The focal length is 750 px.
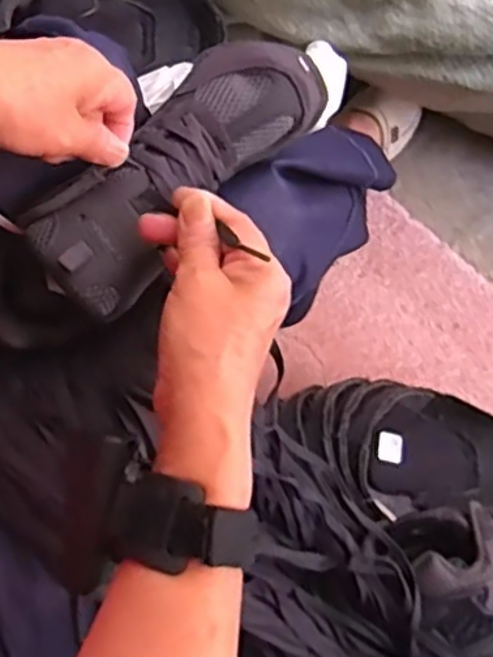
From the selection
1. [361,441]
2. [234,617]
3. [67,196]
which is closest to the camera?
[234,617]

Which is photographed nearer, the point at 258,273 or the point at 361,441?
the point at 258,273

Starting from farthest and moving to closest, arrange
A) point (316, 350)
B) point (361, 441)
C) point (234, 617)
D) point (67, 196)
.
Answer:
point (316, 350) → point (361, 441) → point (67, 196) → point (234, 617)

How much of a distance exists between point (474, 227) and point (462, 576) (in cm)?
42.5

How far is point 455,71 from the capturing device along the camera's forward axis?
0.709 meters

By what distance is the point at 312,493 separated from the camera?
2.118 ft

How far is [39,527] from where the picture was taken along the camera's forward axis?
40.1 centimetres

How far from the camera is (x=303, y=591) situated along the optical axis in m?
0.707

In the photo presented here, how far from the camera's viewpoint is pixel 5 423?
1.419 ft

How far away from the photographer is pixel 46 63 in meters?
0.329

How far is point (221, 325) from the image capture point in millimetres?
342

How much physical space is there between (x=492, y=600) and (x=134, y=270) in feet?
1.496

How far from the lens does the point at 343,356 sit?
0.926 metres

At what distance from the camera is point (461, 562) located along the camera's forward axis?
0.722 m

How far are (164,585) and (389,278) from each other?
0.665 metres

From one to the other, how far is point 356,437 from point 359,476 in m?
0.036

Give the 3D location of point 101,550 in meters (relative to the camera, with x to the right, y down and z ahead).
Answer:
(-0.069, 0.100, 0.366)

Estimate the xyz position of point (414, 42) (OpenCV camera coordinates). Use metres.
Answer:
(0.156, -0.266, 0.686)

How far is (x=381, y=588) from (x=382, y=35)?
0.488 meters

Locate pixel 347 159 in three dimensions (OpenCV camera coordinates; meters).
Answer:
(0.084, -0.142, 0.629)

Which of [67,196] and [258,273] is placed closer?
[258,273]

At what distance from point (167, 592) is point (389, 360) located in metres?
0.648

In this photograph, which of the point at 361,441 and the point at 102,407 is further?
the point at 361,441
